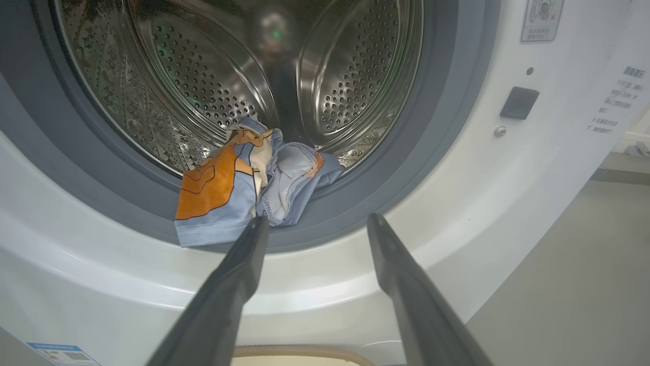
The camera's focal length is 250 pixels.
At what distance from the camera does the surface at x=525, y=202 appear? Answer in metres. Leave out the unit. 0.20
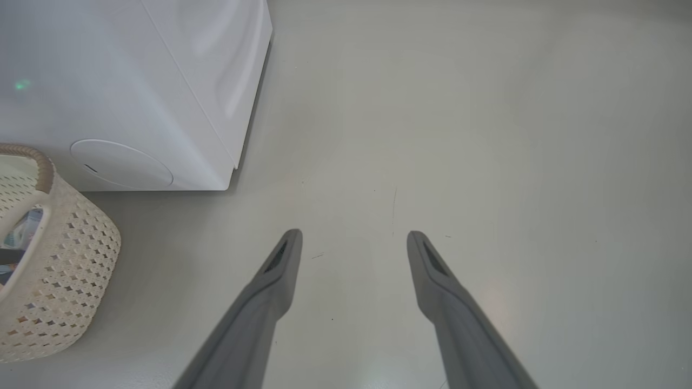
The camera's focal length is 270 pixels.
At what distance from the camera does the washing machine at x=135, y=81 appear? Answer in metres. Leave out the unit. 0.20
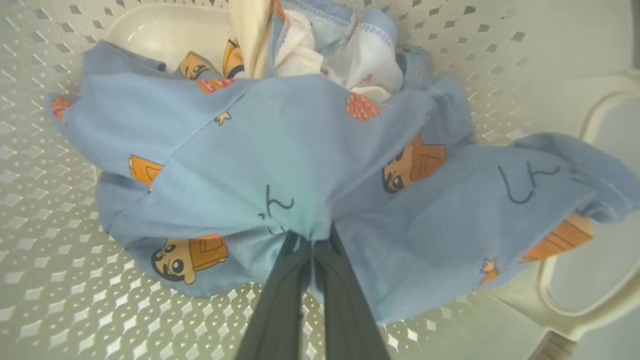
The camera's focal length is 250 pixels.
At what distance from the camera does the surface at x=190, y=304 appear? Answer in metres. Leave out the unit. 0.15
